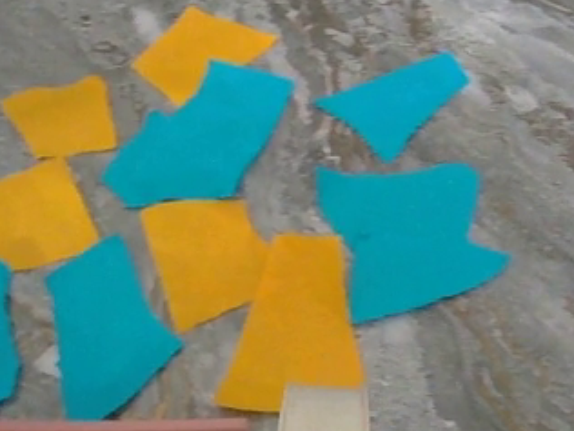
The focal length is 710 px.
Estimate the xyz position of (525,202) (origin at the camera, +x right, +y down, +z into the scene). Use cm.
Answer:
(10.3, -0.5, 30.5)

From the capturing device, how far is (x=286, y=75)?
1.129ft

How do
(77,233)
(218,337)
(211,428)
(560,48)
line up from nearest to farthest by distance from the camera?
(211,428) < (218,337) < (77,233) < (560,48)

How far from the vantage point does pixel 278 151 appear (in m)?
0.320

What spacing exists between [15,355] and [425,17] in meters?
0.253

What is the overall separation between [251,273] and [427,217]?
0.258ft

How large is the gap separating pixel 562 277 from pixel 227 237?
137mm

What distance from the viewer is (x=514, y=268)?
0.947 feet

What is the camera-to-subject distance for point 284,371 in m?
0.265

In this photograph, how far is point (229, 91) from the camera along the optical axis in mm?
338

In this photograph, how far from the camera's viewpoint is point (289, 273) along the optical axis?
0.939 ft

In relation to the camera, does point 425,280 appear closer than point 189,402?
No

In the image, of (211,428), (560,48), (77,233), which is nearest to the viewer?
(211,428)

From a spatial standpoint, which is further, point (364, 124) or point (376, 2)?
point (376, 2)

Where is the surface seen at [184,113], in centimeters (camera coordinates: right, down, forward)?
(-4.8, -4.7, 33.0)

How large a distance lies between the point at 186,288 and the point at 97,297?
3.5cm

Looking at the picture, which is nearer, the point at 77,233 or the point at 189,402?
the point at 189,402

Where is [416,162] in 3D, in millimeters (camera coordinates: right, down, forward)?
(58, -23, 317)

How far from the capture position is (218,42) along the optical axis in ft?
1.167

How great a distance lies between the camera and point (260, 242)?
0.966 ft

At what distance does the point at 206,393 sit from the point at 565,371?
0.443ft

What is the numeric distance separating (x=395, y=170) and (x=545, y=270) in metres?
0.076

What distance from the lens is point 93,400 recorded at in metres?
0.259
